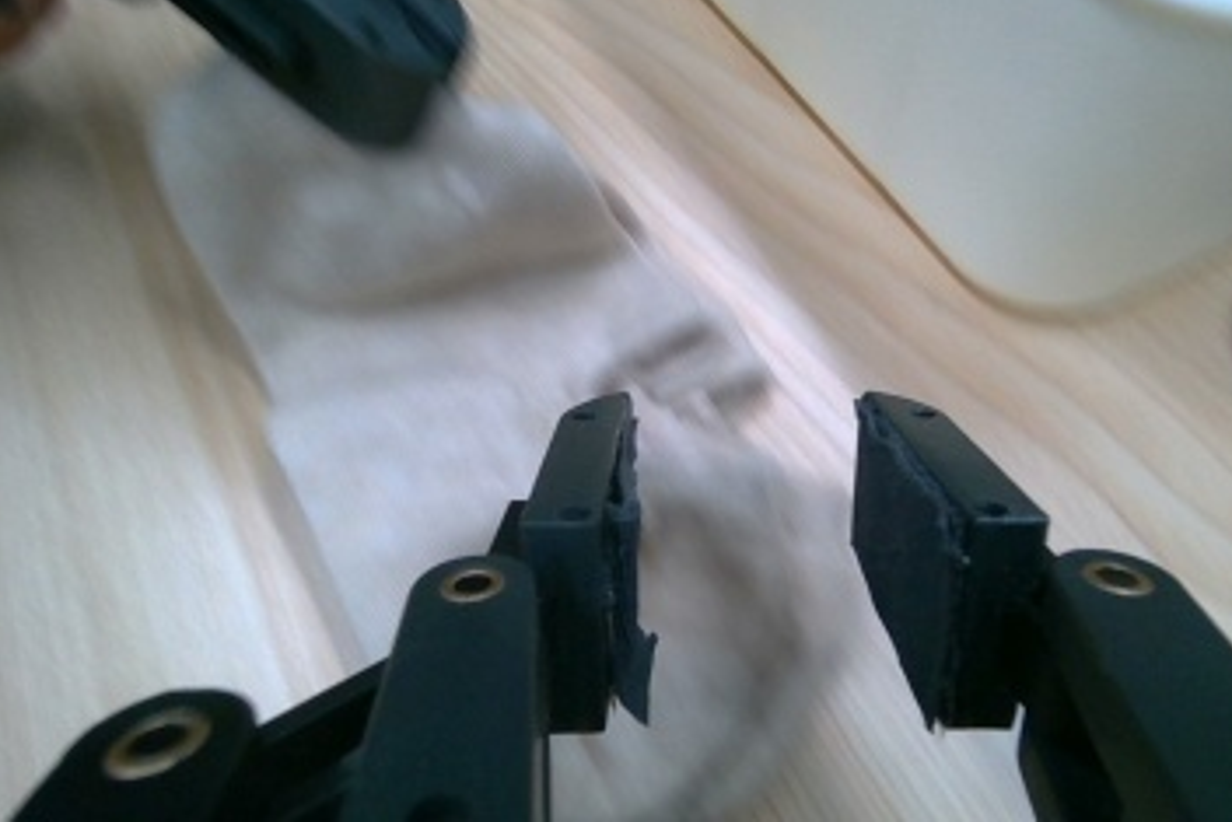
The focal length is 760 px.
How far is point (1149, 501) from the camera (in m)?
0.149
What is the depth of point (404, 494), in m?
0.138
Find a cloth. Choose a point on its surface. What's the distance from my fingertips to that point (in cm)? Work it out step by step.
Where the fingertips would meet: at (741, 446), depth ≈ 11.2 cm
Cloth: at (453, 295), depth ≈ 16.4 cm
Forward = object depth - fingertip depth = 16.4 - 11.2 = 5.2 cm
Right of the fingertips ≈ -5.8 cm
Down from the fingertips ≈ -2.9 cm
Distance = √(forward² + right² + down²) = √(5.2² + (-5.8)² + (-2.9)²) = 8.3 cm
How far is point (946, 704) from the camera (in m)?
0.068
